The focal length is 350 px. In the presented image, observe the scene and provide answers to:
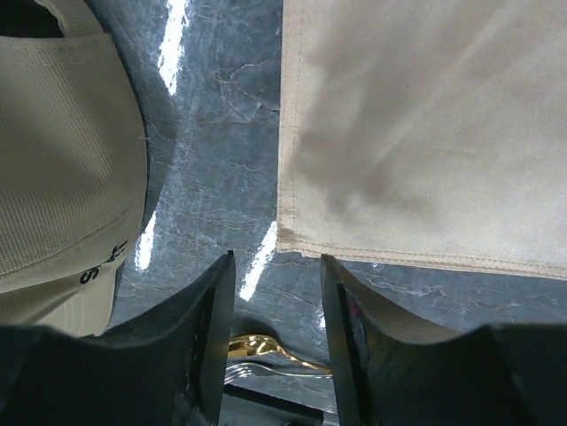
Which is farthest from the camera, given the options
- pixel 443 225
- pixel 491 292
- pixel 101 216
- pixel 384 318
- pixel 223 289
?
pixel 491 292

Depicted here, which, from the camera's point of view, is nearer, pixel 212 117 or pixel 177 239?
pixel 212 117

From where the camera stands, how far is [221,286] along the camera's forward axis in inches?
4.33

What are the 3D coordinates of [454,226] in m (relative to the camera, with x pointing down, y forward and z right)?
(0.006, 0.167, 0.084)

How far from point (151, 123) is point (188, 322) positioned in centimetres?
10.4

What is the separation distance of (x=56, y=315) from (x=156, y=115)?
14.8cm

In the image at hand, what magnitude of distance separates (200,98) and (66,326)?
0.603 feet

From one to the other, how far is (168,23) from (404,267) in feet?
0.526

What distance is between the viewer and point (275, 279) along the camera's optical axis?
0.684 ft

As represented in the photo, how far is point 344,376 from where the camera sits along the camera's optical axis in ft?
0.299

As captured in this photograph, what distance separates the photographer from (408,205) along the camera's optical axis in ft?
0.535

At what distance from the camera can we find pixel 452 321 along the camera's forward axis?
0.214m

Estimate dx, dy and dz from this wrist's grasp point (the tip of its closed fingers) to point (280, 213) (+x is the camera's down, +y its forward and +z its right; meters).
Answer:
(-0.021, 0.026, 0.001)

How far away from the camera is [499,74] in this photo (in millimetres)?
121

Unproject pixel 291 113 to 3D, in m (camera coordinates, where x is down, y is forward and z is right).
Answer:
(-0.041, 0.140, 0.004)

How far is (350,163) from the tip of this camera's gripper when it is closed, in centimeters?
5.4

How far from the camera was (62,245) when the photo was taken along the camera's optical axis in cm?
12.6

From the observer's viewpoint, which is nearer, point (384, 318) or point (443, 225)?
point (384, 318)

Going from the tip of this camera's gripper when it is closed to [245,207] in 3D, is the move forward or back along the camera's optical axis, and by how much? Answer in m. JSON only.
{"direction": "forward", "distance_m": 0.027}

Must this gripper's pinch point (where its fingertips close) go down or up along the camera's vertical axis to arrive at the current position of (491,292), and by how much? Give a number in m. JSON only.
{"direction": "down", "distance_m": 0.023}

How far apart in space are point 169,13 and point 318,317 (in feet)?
0.609

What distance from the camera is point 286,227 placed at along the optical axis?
0.181m

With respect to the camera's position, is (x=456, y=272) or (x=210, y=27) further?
(x=456, y=272)

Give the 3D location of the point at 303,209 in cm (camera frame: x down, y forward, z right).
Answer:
(-0.2, 17.2, 1.1)

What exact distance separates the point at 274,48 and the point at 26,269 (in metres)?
0.118

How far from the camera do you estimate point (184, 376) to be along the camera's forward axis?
6.8 cm

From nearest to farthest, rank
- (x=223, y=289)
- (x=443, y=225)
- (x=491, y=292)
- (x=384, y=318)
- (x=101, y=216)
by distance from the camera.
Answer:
1. (x=384, y=318)
2. (x=223, y=289)
3. (x=101, y=216)
4. (x=443, y=225)
5. (x=491, y=292)
